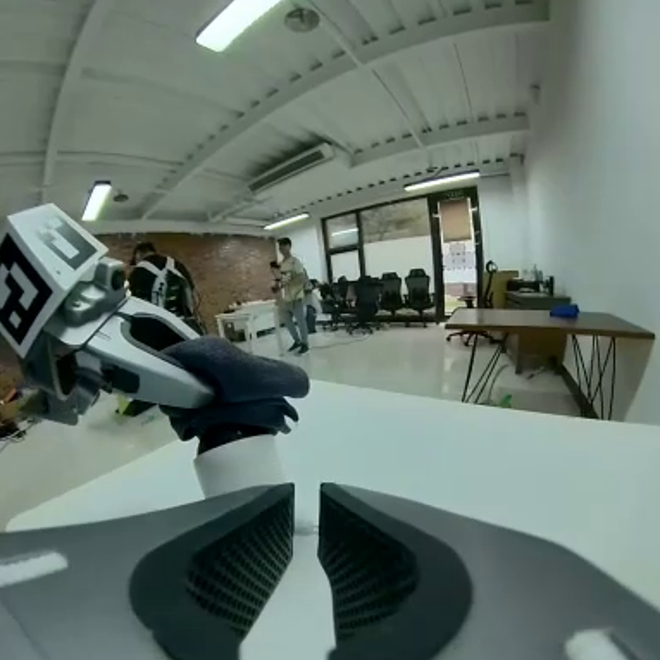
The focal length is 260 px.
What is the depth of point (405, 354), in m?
3.301
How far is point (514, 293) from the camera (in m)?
2.198
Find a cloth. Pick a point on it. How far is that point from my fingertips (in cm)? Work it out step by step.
Where the fingertips would meet: pixel (294, 480), depth ≈ 10.7 cm
Cloth: pixel (252, 386), depth ≈ 19.2 cm
Ahead = object depth - fingertip depth = 19.2 - 10.7 = 8.5 cm
Right of the fingertips ≈ -3.7 cm
Down from the fingertips ≈ -3.2 cm
Distance = √(ahead² + right² + down²) = √(8.5² + (-3.7)² + (-3.2)²) = 9.8 cm
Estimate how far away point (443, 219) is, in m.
4.316
